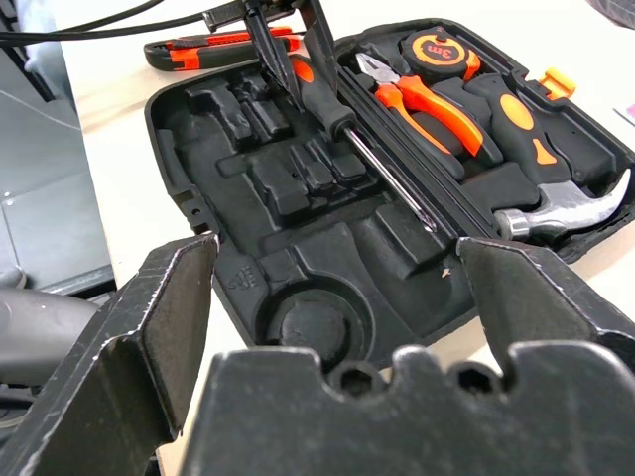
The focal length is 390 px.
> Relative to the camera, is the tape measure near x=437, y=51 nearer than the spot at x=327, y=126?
no
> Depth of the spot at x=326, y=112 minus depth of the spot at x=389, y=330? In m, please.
0.067 m
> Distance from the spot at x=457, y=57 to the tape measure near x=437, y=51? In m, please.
0.017 m
